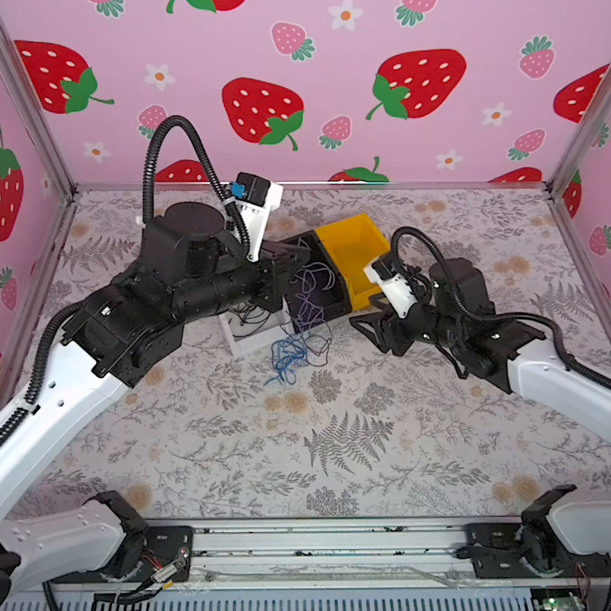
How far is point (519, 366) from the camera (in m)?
0.585
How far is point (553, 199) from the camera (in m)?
1.253
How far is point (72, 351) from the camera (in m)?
0.447
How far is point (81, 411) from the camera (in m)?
0.430
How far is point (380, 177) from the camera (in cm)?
126.3
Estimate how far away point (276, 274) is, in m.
0.547
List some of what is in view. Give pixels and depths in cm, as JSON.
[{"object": "purple thin cable", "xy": [290, 278], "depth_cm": 61.6}]
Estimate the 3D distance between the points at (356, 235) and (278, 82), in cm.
35.4
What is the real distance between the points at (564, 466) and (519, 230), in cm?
50.8
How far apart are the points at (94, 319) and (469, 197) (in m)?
0.987
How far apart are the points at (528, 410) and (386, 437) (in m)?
0.258
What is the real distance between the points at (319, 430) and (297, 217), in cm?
48.5
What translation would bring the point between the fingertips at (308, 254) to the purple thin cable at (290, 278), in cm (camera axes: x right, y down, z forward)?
-2.2, 2.8, -2.9
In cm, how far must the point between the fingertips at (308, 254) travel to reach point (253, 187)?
13.9
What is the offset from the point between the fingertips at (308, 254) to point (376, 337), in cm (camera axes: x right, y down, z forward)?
10.6, 12.7, 11.5
